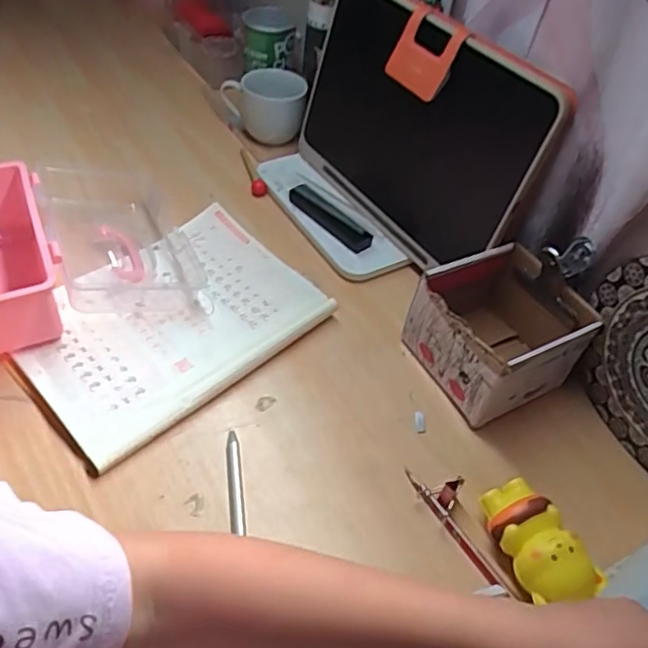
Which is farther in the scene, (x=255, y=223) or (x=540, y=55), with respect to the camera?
(x=255, y=223)

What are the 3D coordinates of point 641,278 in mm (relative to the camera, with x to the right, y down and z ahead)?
(236, -34, 457)

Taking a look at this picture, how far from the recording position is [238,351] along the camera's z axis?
51.5 centimetres

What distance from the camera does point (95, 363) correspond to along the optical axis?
492 mm

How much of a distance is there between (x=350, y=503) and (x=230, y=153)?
0.493m

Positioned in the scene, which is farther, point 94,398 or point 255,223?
point 255,223

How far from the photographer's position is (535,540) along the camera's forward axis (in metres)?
0.410

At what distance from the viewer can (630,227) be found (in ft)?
1.634

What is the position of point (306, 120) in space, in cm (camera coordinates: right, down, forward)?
(-2.2, -25.7, 75.8)

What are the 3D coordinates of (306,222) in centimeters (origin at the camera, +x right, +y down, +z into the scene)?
(-1.9, -11.1, 66.2)

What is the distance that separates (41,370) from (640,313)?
468mm

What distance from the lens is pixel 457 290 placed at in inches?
21.65

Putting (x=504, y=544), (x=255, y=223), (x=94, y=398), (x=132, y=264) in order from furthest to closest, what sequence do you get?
(x=255, y=223), (x=132, y=264), (x=94, y=398), (x=504, y=544)

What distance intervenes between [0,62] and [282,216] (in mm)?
588

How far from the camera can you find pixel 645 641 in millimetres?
284

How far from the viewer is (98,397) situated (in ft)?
1.548

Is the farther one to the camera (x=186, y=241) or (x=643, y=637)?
(x=186, y=241)

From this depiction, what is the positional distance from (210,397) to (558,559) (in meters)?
0.274

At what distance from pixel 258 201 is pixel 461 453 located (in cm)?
36.6

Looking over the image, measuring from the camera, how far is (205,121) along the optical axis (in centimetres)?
81.0

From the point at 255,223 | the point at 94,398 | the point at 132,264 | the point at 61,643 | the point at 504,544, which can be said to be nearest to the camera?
the point at 61,643

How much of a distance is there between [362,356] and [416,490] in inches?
5.34

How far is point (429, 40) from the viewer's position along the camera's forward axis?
1.946ft
